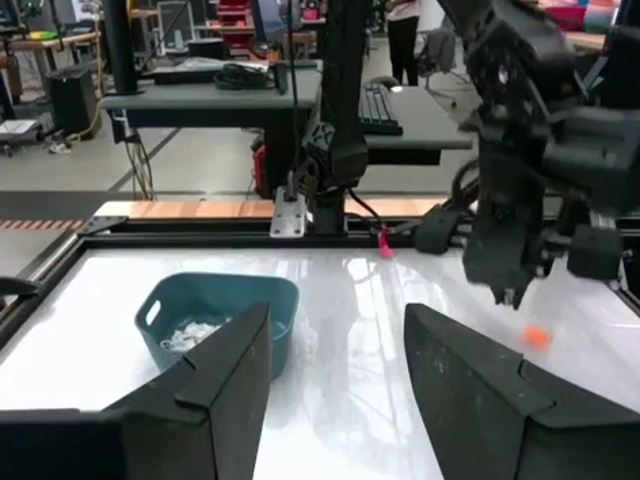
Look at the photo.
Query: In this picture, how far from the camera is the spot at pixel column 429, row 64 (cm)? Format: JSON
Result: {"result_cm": 438}
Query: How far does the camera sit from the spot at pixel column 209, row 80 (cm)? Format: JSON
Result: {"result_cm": 102}
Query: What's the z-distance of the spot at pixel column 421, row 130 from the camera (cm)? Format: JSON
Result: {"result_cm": 96}
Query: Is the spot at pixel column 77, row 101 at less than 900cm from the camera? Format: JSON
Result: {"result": true}
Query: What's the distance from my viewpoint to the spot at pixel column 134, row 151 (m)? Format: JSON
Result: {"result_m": 1.06}
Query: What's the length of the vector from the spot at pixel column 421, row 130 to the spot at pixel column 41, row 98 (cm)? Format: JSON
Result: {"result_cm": 457}
